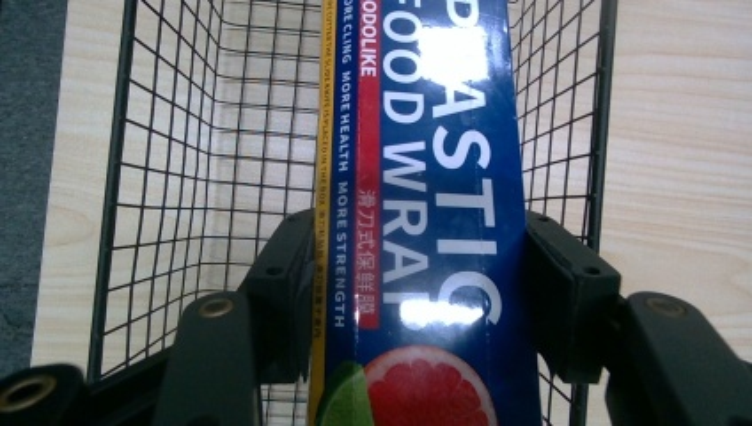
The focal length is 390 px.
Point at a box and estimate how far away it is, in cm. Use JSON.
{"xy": [426, 359], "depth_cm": 7.1}
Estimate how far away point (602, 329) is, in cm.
7.0
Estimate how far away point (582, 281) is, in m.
0.07
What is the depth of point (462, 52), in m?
0.09
